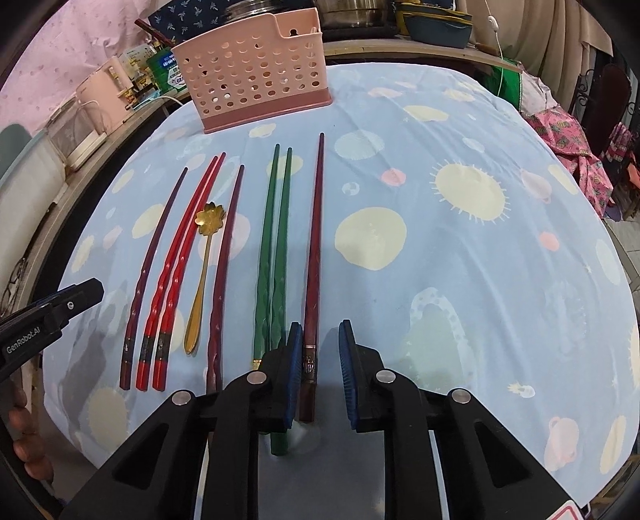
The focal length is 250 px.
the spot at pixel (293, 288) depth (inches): 5.6
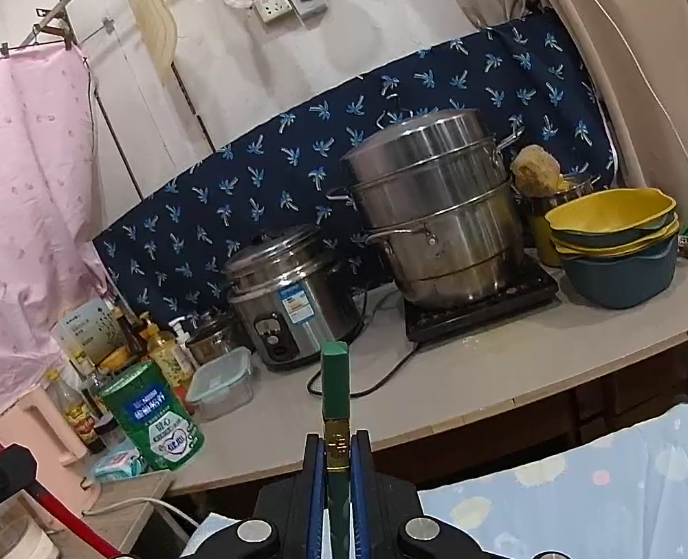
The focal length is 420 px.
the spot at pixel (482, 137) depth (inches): 26.0
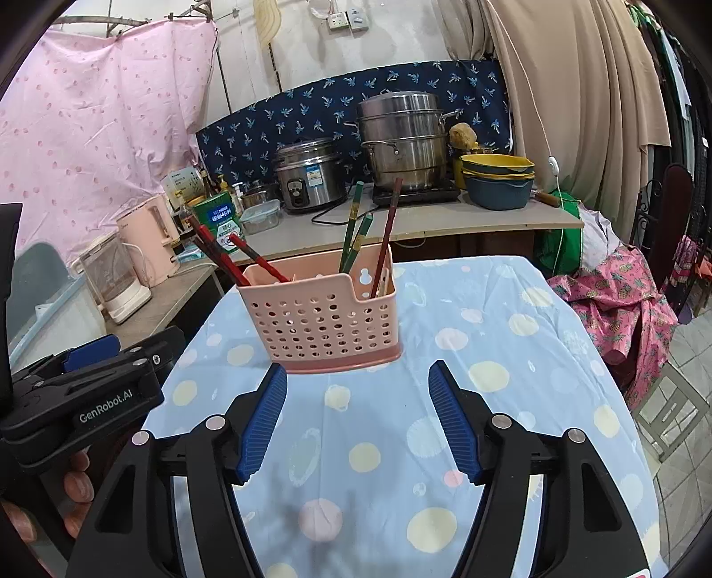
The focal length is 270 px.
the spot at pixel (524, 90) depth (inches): 26.8
